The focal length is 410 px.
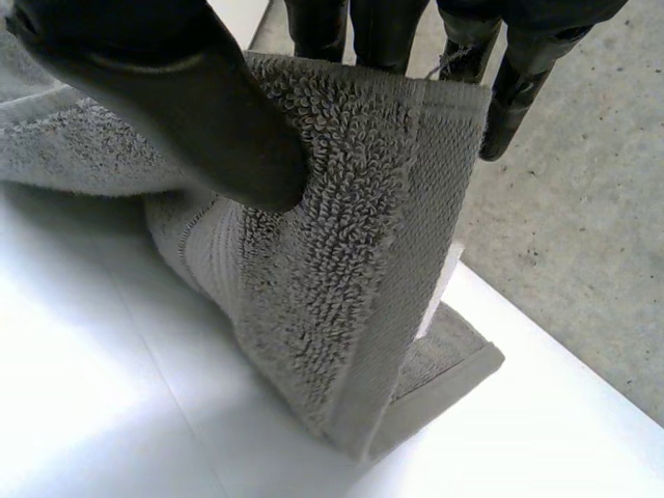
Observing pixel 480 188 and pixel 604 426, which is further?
pixel 480 188

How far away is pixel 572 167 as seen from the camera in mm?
560

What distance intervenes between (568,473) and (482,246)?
0.35 metres

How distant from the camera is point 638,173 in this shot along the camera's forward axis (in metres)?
0.51

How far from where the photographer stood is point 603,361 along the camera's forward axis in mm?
535

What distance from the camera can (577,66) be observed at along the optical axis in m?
0.56

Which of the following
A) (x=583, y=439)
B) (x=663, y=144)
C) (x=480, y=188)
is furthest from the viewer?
(x=480, y=188)

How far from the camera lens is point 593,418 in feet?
1.43

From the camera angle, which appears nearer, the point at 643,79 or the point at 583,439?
the point at 583,439

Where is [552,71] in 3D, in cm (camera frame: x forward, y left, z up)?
(57.5, -31.8, 24.8)

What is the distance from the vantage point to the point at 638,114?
515mm

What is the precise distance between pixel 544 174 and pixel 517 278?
0.507 feet

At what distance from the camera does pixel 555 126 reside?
57.3cm

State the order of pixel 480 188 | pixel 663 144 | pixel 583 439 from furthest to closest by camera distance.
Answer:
pixel 480 188 > pixel 663 144 > pixel 583 439

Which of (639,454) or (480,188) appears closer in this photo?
(639,454)

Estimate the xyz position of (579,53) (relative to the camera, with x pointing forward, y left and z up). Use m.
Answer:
(0.556, -0.345, 0.265)

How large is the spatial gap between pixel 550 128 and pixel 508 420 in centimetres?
41.6

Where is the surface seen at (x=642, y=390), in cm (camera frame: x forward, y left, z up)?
(50.9, -39.5, -18.2)

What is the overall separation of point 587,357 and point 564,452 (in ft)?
0.73

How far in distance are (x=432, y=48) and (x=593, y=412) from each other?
0.59 meters

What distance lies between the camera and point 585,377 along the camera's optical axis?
506 millimetres

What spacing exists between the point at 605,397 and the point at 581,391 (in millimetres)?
41

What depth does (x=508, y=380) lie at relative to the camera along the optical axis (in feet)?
1.38
